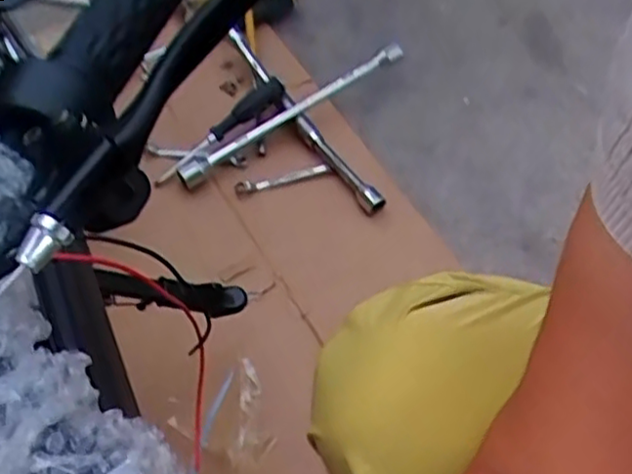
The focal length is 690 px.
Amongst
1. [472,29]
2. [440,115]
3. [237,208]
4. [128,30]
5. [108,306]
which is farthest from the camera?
[472,29]

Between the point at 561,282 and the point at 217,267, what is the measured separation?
54.0 cm

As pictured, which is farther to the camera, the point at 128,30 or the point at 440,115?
the point at 440,115

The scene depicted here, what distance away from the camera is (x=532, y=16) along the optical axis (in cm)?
107.4

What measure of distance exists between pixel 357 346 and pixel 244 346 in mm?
430

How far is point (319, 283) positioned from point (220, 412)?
201 millimetres

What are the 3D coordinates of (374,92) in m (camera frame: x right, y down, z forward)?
(0.087, -0.214, 1.013)

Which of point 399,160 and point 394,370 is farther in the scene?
point 399,160

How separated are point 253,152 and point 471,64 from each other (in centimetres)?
37.6

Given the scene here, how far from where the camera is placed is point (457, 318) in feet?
1.167

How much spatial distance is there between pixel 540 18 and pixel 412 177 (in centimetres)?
38.6

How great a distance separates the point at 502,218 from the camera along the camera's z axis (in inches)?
33.99

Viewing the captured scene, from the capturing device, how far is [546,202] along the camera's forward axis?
878 millimetres

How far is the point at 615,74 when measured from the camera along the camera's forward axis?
3.231ft

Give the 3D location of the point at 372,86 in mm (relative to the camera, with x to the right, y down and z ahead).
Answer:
(84, -224, 1018)

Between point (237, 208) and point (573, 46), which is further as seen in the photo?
point (573, 46)

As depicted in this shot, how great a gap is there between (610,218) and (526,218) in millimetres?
633

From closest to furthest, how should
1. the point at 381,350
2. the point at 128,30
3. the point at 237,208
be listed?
the point at 128,30, the point at 381,350, the point at 237,208

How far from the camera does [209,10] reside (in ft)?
0.864

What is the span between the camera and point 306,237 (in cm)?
83.3

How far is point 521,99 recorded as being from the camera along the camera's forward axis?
0.988 meters

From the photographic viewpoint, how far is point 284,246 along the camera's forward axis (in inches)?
32.47

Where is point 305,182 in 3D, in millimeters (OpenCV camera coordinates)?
(-14, -70, 880)
